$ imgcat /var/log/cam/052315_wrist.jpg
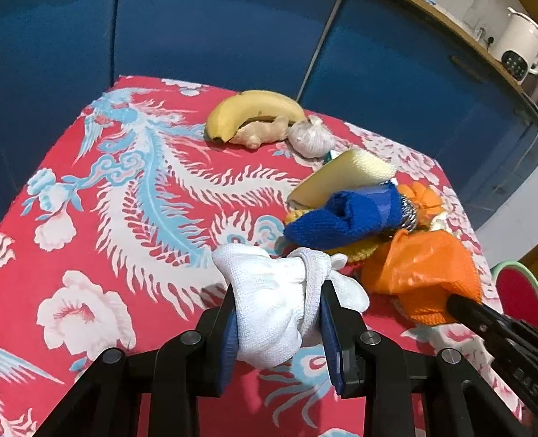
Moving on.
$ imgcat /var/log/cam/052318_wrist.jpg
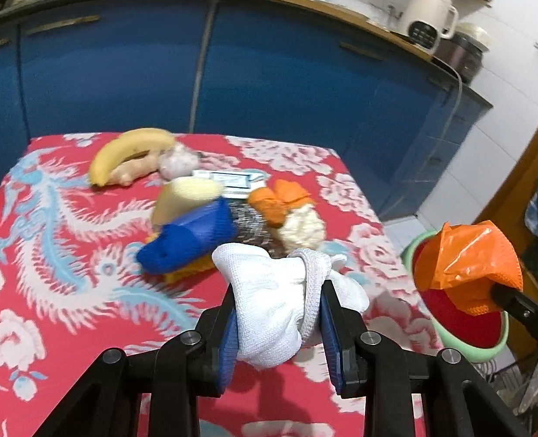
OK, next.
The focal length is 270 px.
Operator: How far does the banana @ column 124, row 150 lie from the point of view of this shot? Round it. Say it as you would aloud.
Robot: thirty-two centimetres
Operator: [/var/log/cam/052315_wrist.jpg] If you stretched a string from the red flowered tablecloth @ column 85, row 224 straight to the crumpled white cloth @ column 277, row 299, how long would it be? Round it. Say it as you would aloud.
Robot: seventeen centimetres
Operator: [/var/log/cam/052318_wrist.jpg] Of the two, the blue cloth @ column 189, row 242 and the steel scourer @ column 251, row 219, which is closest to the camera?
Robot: the blue cloth
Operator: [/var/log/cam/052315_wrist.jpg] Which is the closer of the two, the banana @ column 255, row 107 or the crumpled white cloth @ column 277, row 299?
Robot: the crumpled white cloth
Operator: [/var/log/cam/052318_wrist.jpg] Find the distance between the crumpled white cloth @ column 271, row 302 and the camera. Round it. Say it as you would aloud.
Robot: ten centimetres
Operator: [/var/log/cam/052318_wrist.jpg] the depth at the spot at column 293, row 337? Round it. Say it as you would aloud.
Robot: ten centimetres
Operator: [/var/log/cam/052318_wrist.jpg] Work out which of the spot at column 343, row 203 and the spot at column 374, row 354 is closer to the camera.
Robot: the spot at column 374, row 354
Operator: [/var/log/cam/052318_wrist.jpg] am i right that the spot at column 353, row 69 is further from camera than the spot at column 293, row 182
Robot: yes
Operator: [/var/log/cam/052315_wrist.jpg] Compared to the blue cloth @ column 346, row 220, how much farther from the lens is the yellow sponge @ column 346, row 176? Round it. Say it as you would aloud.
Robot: three centimetres
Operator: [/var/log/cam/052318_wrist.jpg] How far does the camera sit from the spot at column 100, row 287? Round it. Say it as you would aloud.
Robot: twenty-one centimetres
